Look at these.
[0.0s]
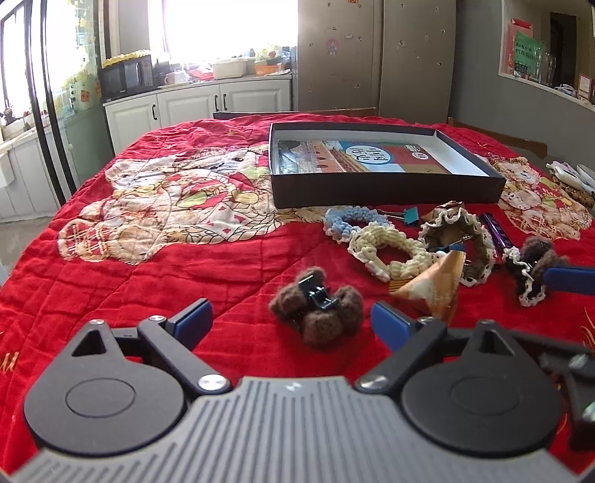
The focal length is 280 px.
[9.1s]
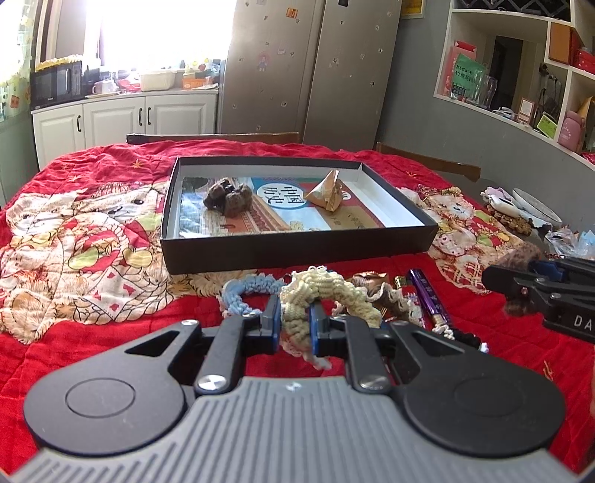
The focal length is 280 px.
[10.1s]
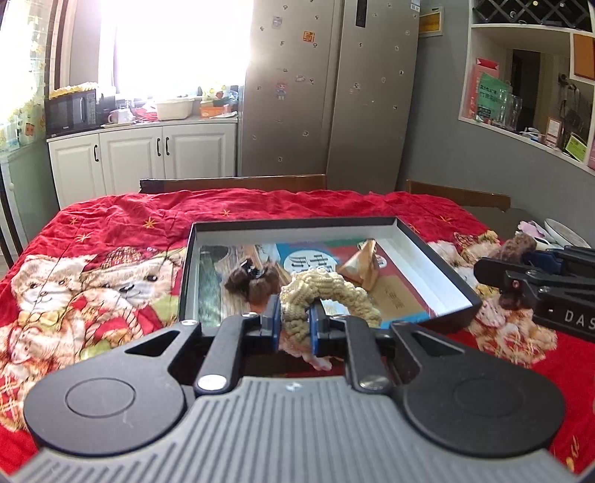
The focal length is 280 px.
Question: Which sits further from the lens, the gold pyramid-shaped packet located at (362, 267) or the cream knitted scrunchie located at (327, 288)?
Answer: the gold pyramid-shaped packet

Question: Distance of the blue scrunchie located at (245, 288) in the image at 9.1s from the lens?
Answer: roughly 9.2 inches

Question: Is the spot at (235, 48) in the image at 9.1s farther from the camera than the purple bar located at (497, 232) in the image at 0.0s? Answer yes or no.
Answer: yes

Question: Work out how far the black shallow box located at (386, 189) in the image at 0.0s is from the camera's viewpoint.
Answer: roughly 11.8 inches

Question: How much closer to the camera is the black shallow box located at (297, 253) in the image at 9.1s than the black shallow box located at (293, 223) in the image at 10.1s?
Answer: 5.0 inches

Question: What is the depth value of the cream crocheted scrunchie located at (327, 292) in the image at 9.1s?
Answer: roughly 6.0 inches

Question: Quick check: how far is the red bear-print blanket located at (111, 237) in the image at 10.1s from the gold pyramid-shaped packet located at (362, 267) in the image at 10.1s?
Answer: roughly 14.9 inches

